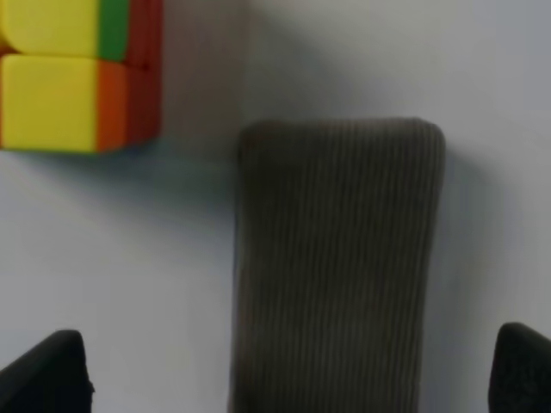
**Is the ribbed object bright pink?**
No, it's dark grayish brown.

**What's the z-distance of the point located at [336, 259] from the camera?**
161 mm or so.

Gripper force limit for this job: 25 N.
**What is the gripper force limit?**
25 N.

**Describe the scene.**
A dark, ribbed rectangular object lies on a pale surface, running off the bottom of the view. A colorful blocky object with yellow, green, orange and red parts is at the top left. Dark gripper tips show at the lower left and right edges.

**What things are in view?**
A dark ribbed rectangular object, a multicolored blocky object and two dark gripper tips are on or above a pale surface.

